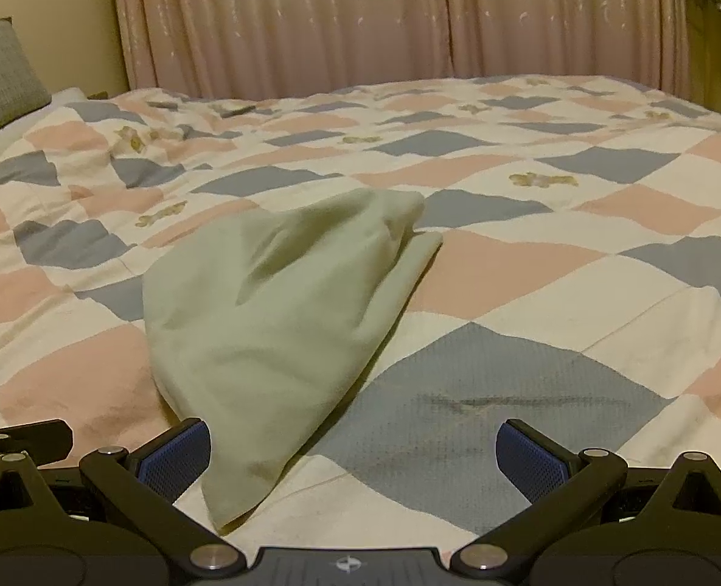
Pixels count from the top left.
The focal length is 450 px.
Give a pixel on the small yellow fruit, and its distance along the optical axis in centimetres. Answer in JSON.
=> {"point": null, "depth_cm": null}
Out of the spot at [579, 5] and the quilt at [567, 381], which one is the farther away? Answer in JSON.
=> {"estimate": "spot at [579, 5]"}
